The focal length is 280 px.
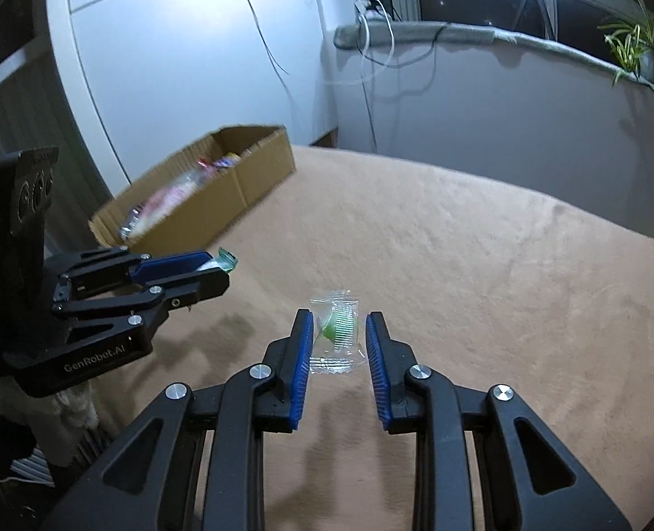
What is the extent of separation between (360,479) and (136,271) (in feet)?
0.578

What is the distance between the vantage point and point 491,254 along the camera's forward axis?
208 mm

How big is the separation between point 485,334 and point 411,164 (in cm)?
23.6

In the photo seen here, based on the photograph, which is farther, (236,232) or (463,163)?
(463,163)

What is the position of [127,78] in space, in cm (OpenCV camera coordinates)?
(-32.4, -29.0, 27.6)

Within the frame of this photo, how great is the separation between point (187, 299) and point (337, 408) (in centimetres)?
10.6

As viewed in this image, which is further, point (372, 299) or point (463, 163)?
point (463, 163)

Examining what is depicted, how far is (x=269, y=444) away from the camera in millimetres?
139

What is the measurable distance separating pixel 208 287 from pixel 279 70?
1.993 feet

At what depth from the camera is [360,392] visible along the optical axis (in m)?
0.156

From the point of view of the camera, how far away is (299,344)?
0.088 meters

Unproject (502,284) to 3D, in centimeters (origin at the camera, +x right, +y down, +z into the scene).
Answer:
(13.8, 1.7, 18.6)

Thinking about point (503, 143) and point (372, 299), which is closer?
point (372, 299)

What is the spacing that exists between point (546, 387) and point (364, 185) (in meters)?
0.268

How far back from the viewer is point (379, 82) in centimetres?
61.7

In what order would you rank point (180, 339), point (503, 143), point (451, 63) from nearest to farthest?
point (180, 339)
point (451, 63)
point (503, 143)

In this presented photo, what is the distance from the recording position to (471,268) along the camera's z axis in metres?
0.203

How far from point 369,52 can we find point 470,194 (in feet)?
1.835

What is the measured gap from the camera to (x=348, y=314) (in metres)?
0.115

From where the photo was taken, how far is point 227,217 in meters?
0.276

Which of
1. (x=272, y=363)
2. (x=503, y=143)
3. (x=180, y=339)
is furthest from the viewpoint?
(x=503, y=143)

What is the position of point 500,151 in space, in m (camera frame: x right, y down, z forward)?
(0.438, -0.282, 0.557)

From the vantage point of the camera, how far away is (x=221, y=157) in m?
0.409
